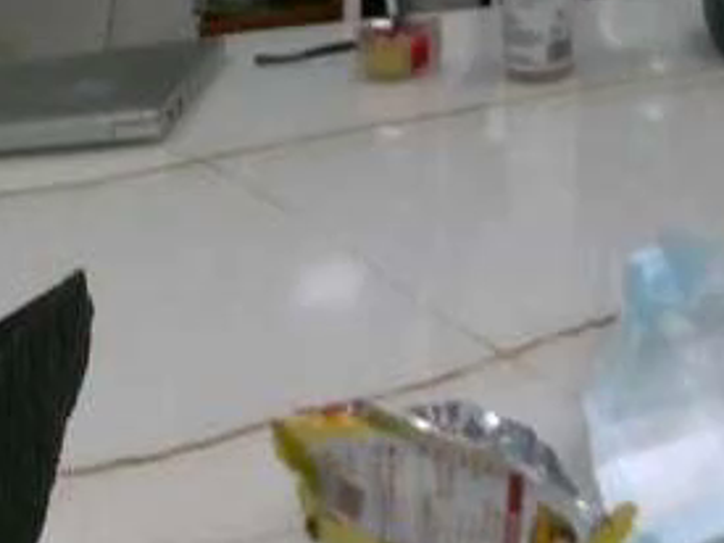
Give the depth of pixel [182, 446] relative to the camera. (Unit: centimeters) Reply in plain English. Roughly 35.1 cm.
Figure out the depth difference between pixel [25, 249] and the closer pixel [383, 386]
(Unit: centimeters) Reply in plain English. Around 15.6 cm deeper.
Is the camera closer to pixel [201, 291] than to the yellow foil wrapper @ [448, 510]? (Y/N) N
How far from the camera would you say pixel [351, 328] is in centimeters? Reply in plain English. Approximately 40.5 cm.
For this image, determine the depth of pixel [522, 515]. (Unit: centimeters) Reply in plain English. Around 25.2 cm.
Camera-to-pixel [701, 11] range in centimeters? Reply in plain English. Maybe 71.5 cm.
